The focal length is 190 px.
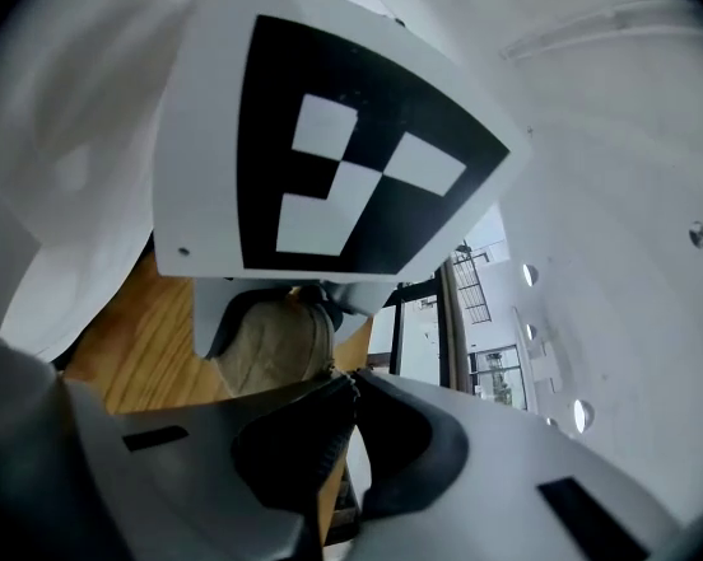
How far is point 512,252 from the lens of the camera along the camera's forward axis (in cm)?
481.3

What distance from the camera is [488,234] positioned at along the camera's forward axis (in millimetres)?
5362

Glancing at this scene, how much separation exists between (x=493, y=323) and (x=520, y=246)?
2952mm

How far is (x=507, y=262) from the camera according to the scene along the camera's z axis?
4.933m

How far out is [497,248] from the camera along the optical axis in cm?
527.0

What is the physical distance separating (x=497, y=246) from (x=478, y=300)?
76.99 inches

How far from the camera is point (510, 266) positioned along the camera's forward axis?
492.9cm

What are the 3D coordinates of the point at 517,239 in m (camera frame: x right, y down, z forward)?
(4.649, -1.135, 4.309)

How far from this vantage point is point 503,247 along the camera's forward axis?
508.8 cm

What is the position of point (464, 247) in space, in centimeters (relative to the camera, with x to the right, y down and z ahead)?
(340.2, -99.8, 526.9)

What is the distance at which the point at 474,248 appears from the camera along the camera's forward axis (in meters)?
5.723

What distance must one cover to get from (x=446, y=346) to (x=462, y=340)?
0.179ft

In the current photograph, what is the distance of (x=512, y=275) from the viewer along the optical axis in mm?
4984

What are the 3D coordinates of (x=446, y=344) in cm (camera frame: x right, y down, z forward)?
(28.2, 19.2, 52.6)

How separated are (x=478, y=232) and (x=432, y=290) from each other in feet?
20.468

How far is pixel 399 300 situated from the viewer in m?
0.799
